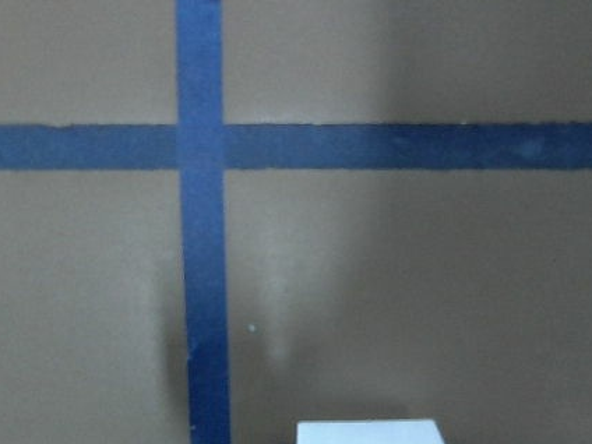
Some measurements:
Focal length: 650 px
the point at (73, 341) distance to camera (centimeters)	16.2
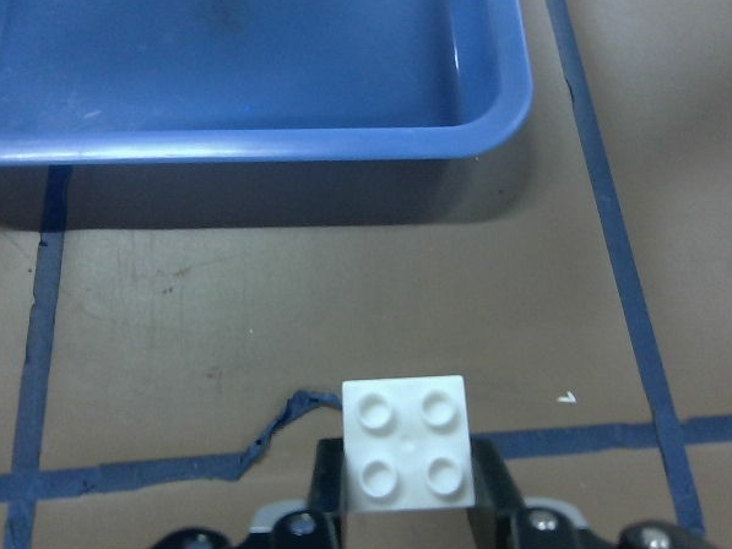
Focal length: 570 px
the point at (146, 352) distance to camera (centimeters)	22.3
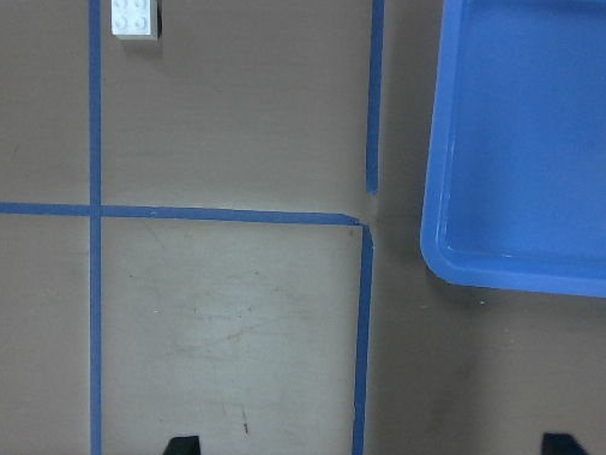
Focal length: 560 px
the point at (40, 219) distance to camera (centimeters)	50.5
